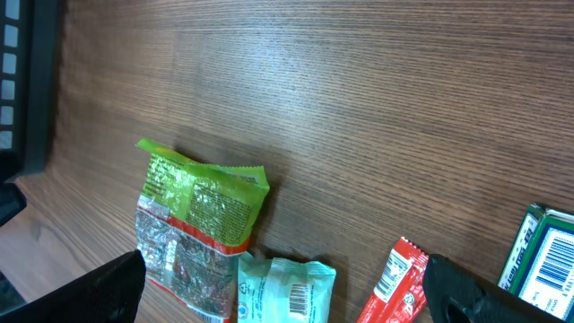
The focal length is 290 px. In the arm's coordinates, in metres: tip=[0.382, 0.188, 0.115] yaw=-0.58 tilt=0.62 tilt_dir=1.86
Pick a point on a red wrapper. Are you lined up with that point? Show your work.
Red wrapper: pixel (397, 300)
Spot straight below the gripper: (370, 204)
Offset right in the image ≈ 0.021 m
Offset up in the image ≈ -0.059 m
Image right, in the arm's axes = (cos(yaw), sin(yaw)) = (cos(-0.58), sin(-0.58)) = (0.836, -0.548)
Image up, in the arm's axes = (-sin(yaw), cos(yaw)) = (0.548, 0.836)
Move = offset right · image right + offset up · image up = 0.021 · (0.836, -0.548) + (-0.059) · (0.548, 0.836) = (-0.015, -0.061) m
Goal = tip + move = (0.382, 0.188) + (-0.015, -0.061) = (0.367, 0.127) m
Distance to move = √((-0.015)² + (-0.061)²) = 0.063 m
Lined up (within 0.02 m)? 0.063 ≥ 0.02, so no
